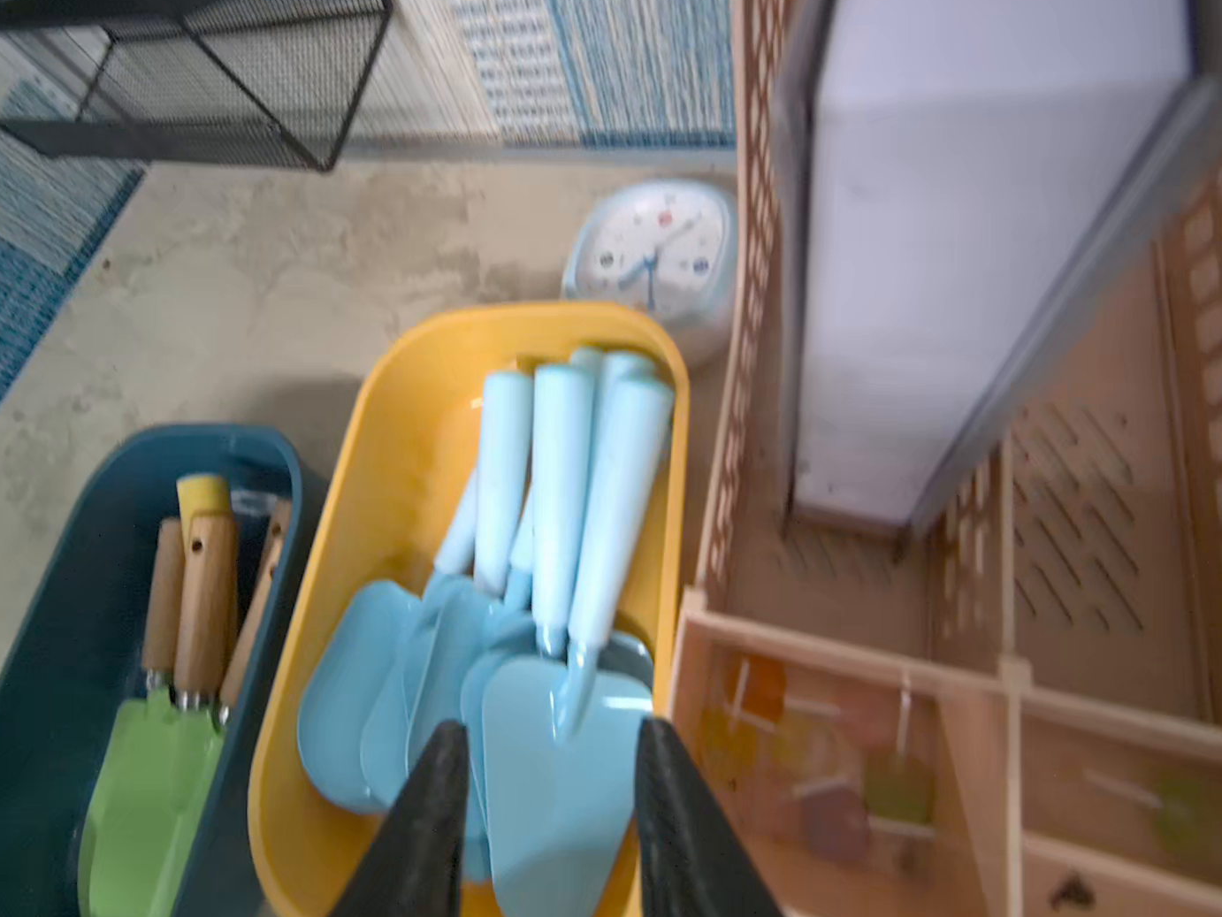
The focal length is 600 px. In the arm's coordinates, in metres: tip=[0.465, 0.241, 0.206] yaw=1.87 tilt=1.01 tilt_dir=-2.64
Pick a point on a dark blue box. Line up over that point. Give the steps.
Dark blue box: at (66, 563)
Going straight down, the gripper lands at: (680, 786)
Error right in the image ~ -0.325 m
Error up in the image ~ 0.097 m
Image right, in the arm's axes = (cos(yaw), sin(yaw)) = (cos(1.87), sin(1.87)) = (-0.295, 0.956)
Image up, in the arm's axes = (-sin(yaw), cos(yaw)) = (-0.956, -0.295)
Move = error right * image right + error up * image up = -0.325 * (-0.295, 0.956) + 0.097 * (-0.956, -0.295) = (0.003, -0.339) m
Goal = tip + move = (0.465, 0.241) + (0.003, -0.339) = (0.468, -0.098) m
Distance to move = sqrt(0.003**2 + (-0.339)**2) = 0.339 m
Already lined up (within 0.02 m)? 0.339 >= 0.02, so no
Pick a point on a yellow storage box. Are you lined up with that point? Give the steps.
Yellow storage box: at (380, 488)
Going straight down, the gripper lands at: (680, 786)
Error right in the image ~ -0.136 m
Error up in the image ~ 0.123 m
Image right, in the arm's axes = (cos(yaw), sin(yaw)) = (cos(1.87), sin(1.87)) = (-0.295, 0.956)
Image up, in the arm's axes = (-sin(yaw), cos(yaw)) = (-0.956, -0.295)
Move = error right * image right + error up * image up = -0.136 * (-0.295, 0.956) + 0.123 * (-0.956, -0.295) = (-0.077, -0.166) m
Goal = tip + move = (0.465, 0.241) + (-0.077, -0.166) = (0.388, 0.075) m
Distance to move = sqrt((-0.077)**2 + (-0.166)**2) = 0.183 m
Lined up (within 0.02 m)? 0.183 >= 0.02, so no
